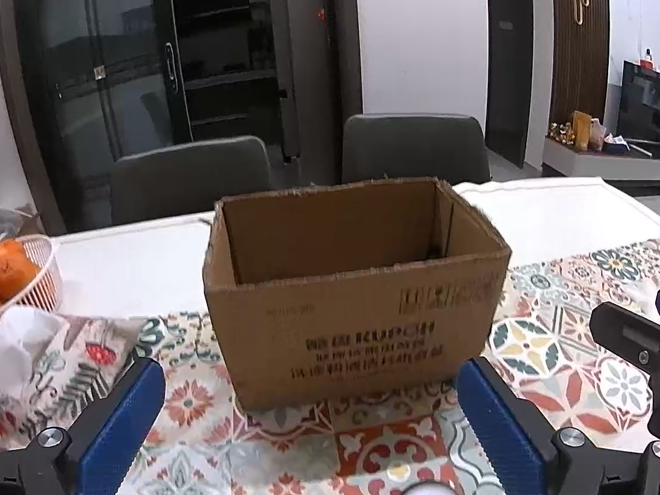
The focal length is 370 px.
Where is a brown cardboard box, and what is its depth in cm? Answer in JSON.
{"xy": [367, 286], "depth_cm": 24.9}
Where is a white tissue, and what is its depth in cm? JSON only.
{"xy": [25, 332], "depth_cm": 27.8}
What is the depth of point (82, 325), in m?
0.35
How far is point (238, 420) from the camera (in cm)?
31.8
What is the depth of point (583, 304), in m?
0.39
